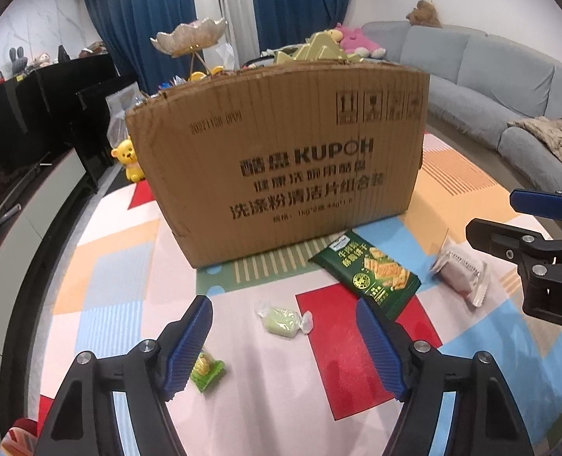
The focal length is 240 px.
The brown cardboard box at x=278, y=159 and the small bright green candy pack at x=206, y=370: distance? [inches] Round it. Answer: roughly 6 in
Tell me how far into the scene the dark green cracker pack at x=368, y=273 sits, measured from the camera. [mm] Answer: roughly 182 mm
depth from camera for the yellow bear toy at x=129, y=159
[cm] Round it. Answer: roughly 36 cm
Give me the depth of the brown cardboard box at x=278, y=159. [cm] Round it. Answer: roughly 16 cm
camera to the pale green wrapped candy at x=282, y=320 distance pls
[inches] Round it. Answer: roughly 6 in
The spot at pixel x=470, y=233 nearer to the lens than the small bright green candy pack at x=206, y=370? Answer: yes
